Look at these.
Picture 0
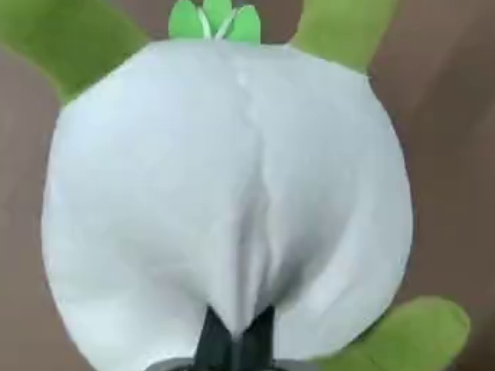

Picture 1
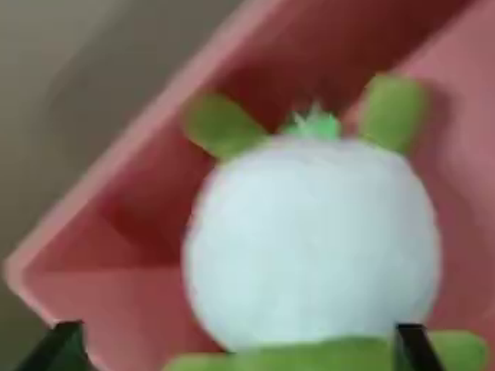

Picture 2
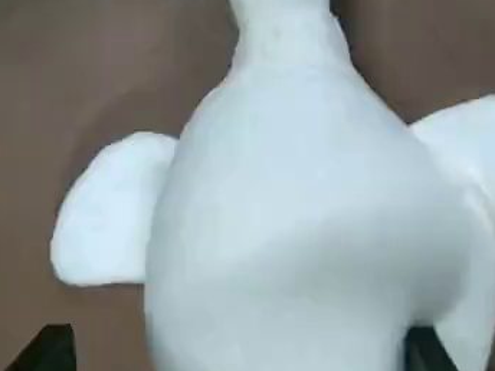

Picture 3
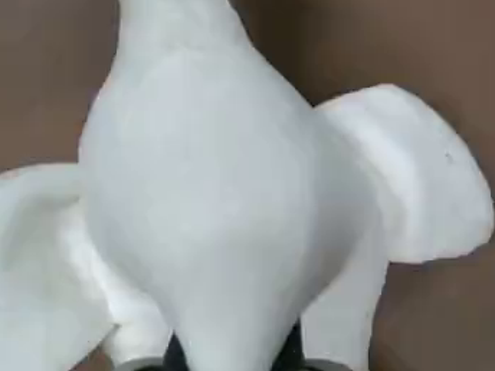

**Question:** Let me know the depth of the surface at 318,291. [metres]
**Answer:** 0.140 metres

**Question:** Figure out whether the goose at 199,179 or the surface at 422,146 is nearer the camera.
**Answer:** the goose at 199,179

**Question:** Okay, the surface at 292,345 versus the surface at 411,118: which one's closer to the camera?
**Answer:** the surface at 292,345

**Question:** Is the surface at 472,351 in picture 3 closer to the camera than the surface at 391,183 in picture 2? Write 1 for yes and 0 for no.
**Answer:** 0

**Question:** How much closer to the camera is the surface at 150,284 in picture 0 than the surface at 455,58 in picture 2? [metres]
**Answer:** 0.047 metres

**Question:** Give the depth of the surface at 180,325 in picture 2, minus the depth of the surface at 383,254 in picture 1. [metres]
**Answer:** -0.092 metres

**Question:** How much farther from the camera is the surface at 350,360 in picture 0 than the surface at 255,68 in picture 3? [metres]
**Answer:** 0.036 metres

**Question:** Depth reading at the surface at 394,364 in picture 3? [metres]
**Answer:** 0.242 metres

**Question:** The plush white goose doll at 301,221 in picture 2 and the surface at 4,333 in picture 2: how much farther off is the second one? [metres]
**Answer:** 0.104 metres

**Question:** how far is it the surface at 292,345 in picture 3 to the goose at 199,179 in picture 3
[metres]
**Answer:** 0.044 metres

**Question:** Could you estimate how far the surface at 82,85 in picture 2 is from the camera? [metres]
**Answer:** 0.218 metres

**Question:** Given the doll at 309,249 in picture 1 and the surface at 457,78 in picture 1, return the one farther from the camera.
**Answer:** the surface at 457,78 in picture 1

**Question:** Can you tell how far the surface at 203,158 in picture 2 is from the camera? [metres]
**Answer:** 0.153 metres

